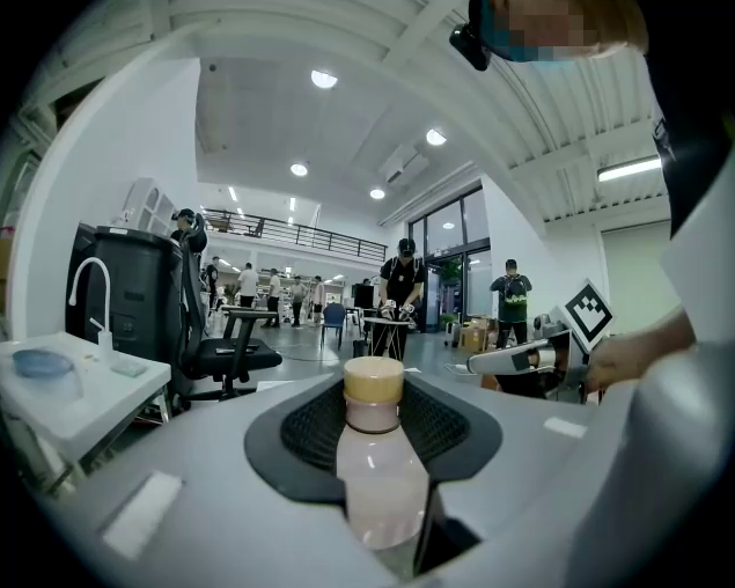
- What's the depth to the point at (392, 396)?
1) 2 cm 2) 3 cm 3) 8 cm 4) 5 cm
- 3
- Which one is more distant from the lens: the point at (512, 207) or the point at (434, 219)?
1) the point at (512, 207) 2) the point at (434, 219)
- 2
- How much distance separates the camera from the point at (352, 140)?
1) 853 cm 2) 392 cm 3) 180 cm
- 2
